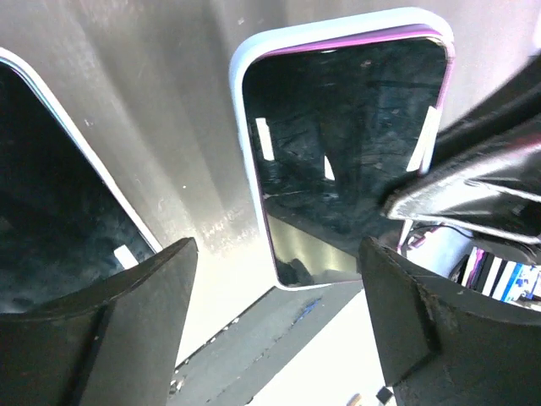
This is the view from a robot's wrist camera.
The off-center distance of the cased phone at column 338, row 152 from the gripper centerline is 0.9 in to the right.
Along where the gripper points, the separation between its tips and the cased phone at column 338, row 152 is 0.6 in.
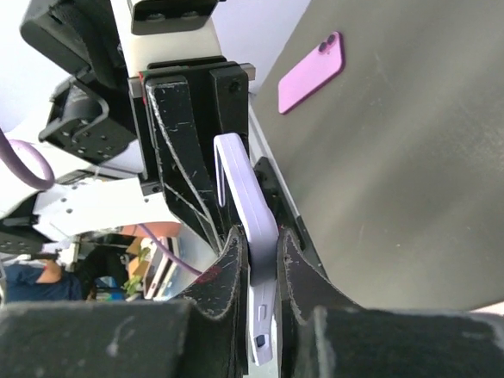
The off-center distance of the pink case at column 314, row 73 from the gripper centerline is 2.5 in to the right.
Along where the gripper points, the separation between its tips and the pink case at column 314, row 73 is 15.0 in.
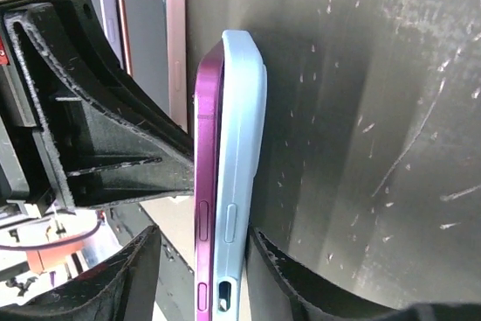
The off-center distance of the pale blue plastic phone case at column 238, row 148 from the gripper centerline is 0.5 in to the right.
